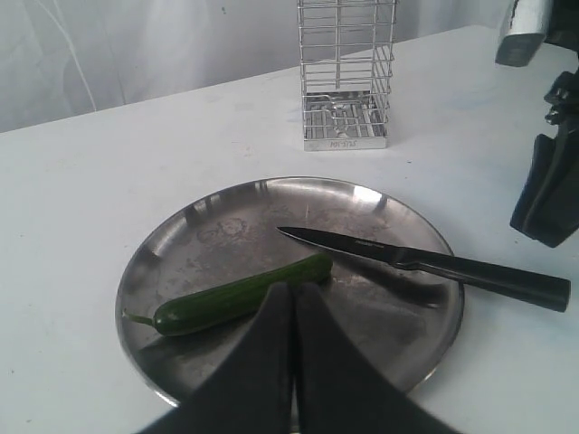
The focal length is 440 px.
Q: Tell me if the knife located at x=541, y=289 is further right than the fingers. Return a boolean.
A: true
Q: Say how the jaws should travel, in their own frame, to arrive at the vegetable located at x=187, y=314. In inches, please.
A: 2.7 inches left, then 4.2 inches down, then 5.9 inches forward
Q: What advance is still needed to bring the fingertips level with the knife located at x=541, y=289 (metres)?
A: around 0.132 metres
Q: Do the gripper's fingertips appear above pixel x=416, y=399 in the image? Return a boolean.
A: true
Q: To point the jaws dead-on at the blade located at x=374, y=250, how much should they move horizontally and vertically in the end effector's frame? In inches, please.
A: 2.6 inches right, then 3.5 inches down
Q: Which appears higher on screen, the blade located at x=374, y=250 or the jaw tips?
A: the blade located at x=374, y=250
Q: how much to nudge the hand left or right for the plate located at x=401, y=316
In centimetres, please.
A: 7.7 centimetres right
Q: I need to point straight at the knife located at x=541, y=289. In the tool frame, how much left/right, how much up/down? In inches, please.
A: 5.9 inches right, then 2.9 inches down
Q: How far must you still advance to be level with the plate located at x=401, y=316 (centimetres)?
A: around 16.0 centimetres
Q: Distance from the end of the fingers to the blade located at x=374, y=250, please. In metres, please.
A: around 0.234 metres
